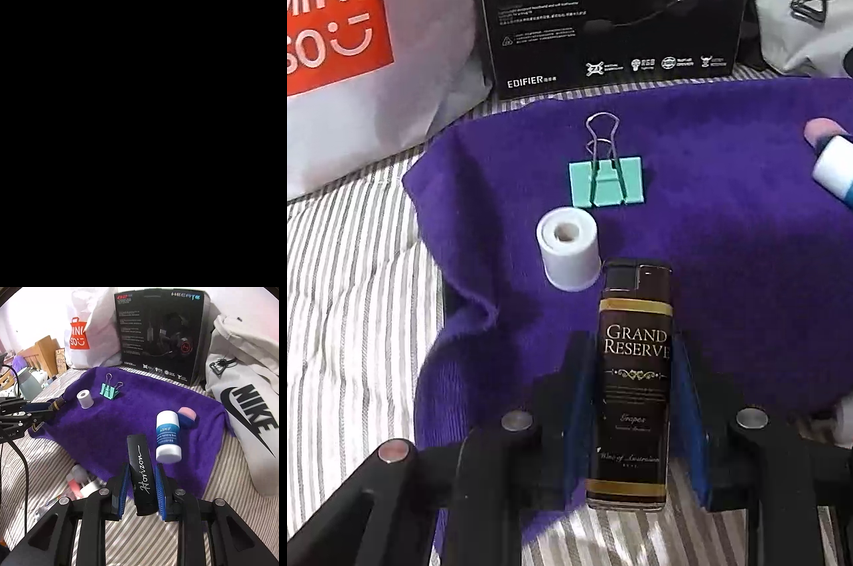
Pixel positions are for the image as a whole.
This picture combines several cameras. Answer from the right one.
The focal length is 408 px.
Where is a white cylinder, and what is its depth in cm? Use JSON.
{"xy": [568, 249], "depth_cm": 18.5}
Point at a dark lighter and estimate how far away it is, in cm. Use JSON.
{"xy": [633, 388], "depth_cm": 10.8}
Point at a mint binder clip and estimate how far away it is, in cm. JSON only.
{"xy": [606, 180], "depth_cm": 23.2}
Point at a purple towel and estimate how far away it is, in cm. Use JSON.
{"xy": [738, 229], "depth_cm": 23.1}
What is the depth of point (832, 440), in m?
0.161
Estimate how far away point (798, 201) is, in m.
0.247
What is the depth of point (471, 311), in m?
0.162
